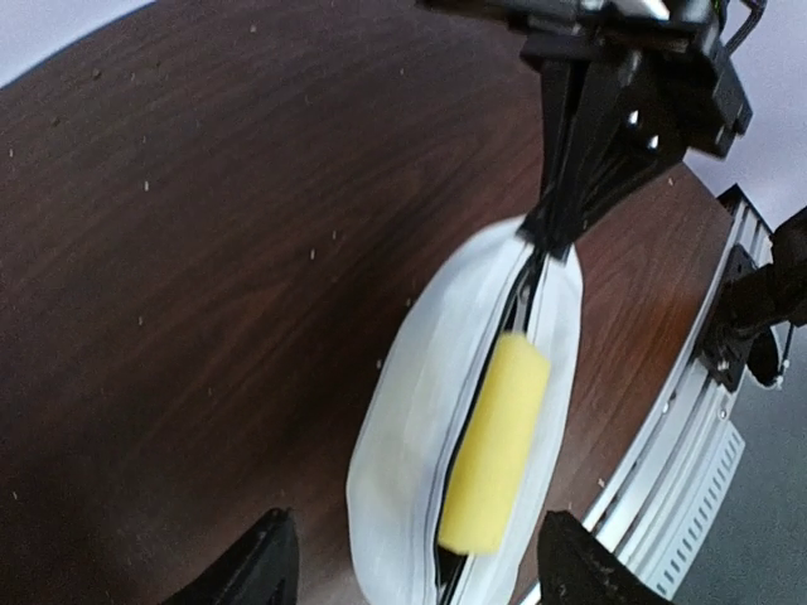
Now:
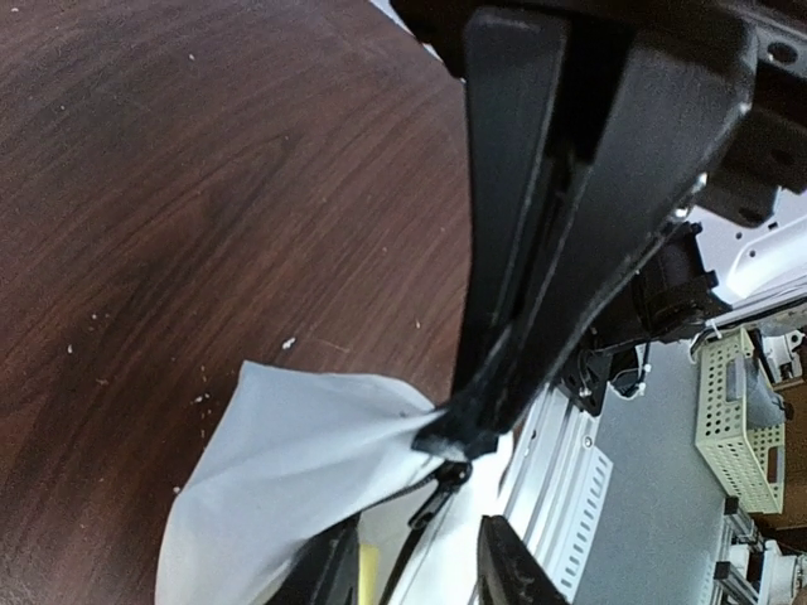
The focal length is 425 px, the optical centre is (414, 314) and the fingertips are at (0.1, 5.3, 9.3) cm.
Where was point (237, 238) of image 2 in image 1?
[445, 198]
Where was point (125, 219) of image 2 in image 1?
[360, 175]
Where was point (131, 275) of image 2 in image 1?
[364, 211]
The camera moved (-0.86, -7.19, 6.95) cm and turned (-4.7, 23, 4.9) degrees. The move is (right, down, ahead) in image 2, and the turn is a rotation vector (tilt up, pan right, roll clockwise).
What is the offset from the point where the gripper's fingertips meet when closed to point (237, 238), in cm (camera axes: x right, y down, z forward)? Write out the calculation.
Match in image 1: (445, 198)
Lens distortion: small
Without the rotation = (445, 198) rotated by (4.7, -23, -4.9) degrees = (255, 156)
Parallax in y = 156 − 238 = -82 px
Pixels from centre = 156 − 314 = -158 px
Depth = (focal length × move down − pixels from centre × move ahead) ÷ parallax = (425 × (-7.19) − (-158) × 6.95) ÷ (-82) = (-3055.75 − (-1098.1)) ÷ (-82) = -1957.65 ÷ (-82) = 23.9 cm
Right of the camera ≈ -10.7 cm
Down from the camera ≈ -4.6 cm
Offset = (right, down, depth) − fingertips = (-10.7, -4.6, 23.9) − (0.1, 5.3, 9.3) = (-10.8, -9.9, 14.6) cm
Would the fingertips close on that exact spot? no
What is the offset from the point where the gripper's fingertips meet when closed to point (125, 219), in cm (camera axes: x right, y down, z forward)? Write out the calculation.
Match in image 1: (360, 175)
Lens distortion: too large to triangulate
Depth ≈ 20.1 cm
Right of the camera ≈ -16.6 cm
Down from the camera ≈ -5.4 cm
Offset = (right, down, depth) − fingertips = (-16.6, -5.4, 20.1) − (0.1, 5.3, 9.3) = (-16.7, -10.7, 10.8) cm
Would the fingertips close on that exact spot? no
